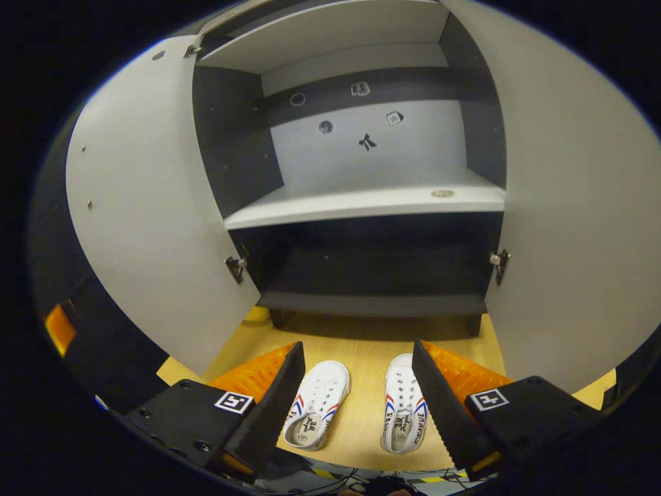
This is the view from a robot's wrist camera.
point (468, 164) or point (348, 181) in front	Point (468, 164).
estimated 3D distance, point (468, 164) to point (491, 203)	254 mm.
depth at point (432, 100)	350 mm.
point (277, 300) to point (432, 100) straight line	598 mm.
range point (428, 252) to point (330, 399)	387 mm.
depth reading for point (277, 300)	416 mm.
